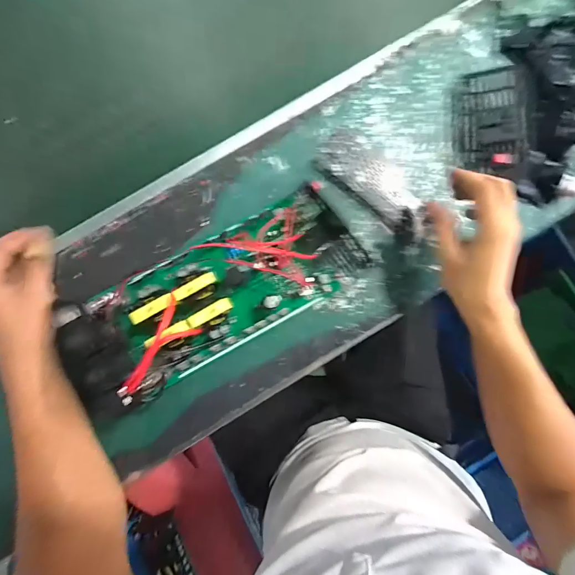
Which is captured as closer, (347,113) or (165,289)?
(165,289)

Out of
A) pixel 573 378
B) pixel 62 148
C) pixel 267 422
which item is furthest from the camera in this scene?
pixel 573 378

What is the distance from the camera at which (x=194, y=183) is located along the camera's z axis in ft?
1.232

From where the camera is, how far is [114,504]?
13.28 inches

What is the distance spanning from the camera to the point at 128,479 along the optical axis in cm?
35.9

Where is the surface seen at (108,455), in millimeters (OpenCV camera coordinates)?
(-198, 185, 347)

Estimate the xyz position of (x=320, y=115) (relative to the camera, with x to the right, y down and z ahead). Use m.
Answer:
(0.040, -0.208, 0.381)

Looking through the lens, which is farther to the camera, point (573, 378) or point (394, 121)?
point (573, 378)

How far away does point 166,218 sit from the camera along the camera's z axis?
37.6 cm

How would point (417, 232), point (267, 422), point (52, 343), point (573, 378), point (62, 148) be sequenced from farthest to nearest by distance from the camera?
point (573, 378)
point (62, 148)
point (267, 422)
point (417, 232)
point (52, 343)

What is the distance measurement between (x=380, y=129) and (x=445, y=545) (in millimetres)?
424

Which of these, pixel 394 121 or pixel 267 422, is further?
pixel 267 422

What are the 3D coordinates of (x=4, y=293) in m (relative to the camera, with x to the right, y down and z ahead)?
(-0.261, 0.006, 0.290)

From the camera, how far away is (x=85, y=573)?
308 millimetres

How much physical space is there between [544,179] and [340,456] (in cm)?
42.3

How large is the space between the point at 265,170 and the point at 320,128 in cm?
8.3

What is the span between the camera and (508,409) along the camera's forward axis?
1.105 feet

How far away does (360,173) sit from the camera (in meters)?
0.372

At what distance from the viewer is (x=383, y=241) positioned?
14.94 inches

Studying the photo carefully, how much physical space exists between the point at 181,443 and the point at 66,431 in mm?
120

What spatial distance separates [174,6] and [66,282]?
705mm

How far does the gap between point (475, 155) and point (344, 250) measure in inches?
7.51

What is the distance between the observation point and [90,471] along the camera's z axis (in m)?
0.326
